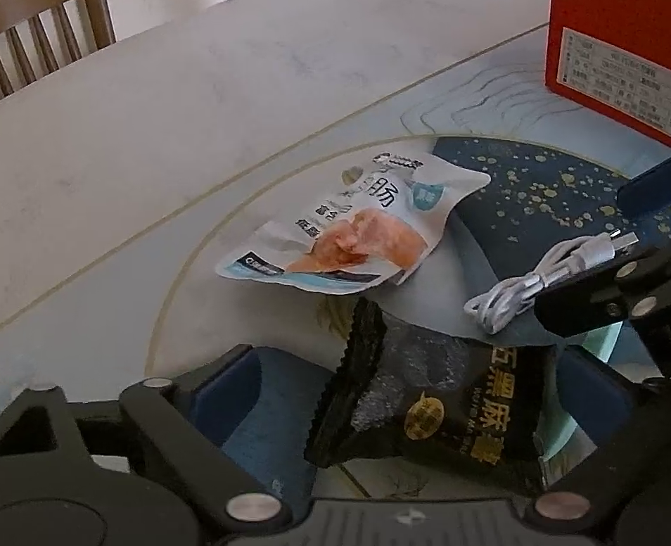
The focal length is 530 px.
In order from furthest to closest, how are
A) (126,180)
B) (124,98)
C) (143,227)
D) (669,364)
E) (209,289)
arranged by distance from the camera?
1. (124,98)
2. (126,180)
3. (143,227)
4. (209,289)
5. (669,364)

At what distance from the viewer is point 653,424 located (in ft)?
0.256

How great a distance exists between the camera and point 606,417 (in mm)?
103

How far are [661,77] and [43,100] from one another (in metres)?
0.467

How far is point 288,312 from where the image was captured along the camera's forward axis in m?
0.210

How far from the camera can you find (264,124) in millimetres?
310

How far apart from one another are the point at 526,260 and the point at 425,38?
0.802 ft

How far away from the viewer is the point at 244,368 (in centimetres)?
13.7

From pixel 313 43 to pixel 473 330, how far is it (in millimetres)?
292

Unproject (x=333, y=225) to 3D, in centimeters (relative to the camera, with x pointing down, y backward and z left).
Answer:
(-2.0, -21.9, 0.1)

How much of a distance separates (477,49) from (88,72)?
338 mm

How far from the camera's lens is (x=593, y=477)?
0.210ft

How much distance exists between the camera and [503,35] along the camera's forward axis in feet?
1.218

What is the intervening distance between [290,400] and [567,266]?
0.383 feet

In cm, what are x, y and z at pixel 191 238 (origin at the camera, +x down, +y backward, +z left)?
(-1.5, -24.6, 6.9)

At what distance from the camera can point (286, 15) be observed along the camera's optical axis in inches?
17.52

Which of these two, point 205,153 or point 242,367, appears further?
point 205,153

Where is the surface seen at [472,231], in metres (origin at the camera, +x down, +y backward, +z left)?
(-0.018, -0.227, -0.060)

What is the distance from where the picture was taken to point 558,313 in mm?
153

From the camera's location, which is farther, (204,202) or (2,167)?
(2,167)

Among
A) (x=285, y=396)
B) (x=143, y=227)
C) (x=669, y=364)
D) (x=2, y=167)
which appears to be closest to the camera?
(x=669, y=364)

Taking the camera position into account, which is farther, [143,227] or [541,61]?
[541,61]

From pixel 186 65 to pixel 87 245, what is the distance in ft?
0.678
